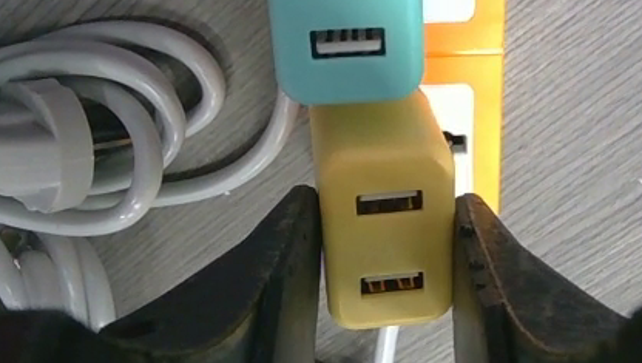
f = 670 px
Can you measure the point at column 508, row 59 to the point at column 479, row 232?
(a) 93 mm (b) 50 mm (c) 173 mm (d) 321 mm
(a) 93 mm
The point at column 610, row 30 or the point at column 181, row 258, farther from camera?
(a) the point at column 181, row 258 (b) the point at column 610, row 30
(a) the point at column 181, row 258
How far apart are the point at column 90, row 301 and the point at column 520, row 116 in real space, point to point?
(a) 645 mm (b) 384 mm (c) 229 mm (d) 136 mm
(d) 136 mm
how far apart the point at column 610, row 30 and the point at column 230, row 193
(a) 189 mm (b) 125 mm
(b) 125 mm
